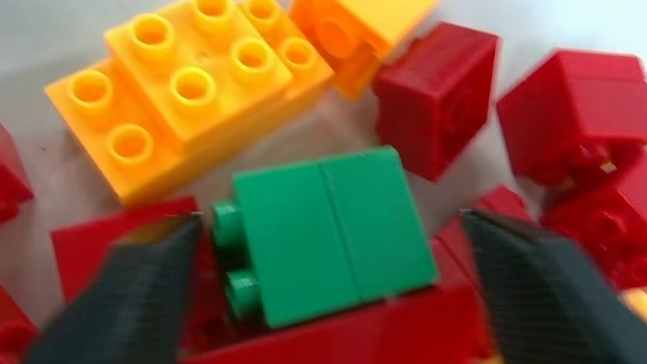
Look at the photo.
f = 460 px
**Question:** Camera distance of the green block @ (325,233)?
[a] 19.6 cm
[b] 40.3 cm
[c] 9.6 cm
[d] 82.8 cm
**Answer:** c

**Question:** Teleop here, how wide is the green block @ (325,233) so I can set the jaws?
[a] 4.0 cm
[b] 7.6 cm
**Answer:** a

